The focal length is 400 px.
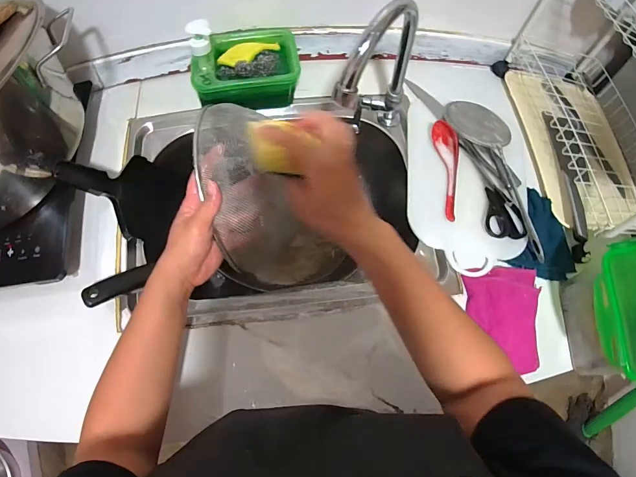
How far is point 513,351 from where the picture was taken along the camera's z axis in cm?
48.3

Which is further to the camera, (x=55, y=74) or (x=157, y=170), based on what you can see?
(x=157, y=170)

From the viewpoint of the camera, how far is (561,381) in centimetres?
130.7

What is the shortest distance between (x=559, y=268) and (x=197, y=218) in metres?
0.532

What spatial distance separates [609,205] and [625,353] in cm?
28.7

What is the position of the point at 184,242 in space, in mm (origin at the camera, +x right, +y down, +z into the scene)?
(-137, 3, 393)

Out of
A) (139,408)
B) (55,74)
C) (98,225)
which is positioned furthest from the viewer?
(98,225)

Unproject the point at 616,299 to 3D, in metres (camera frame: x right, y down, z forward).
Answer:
(0.368, 0.066, 0.383)

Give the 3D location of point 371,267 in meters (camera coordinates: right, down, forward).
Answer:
(0.050, 0.027, 0.367)

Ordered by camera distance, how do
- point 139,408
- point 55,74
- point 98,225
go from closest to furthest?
point 139,408 < point 55,74 < point 98,225

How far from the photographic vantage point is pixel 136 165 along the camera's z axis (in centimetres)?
53.0

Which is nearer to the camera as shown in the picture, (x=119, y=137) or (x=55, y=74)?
(x=55, y=74)

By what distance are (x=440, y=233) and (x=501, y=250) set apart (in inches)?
3.73

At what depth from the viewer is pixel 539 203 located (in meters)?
0.560

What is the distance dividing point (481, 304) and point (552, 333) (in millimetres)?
134

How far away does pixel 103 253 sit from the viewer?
1.646ft

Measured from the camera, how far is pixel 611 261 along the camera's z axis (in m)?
0.398

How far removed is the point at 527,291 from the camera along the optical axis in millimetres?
520

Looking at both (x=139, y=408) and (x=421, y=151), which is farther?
(x=421, y=151)

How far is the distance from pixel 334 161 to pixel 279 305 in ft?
0.693

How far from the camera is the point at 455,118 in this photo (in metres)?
0.576

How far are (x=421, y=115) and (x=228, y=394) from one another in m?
0.510

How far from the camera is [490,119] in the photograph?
0.599m
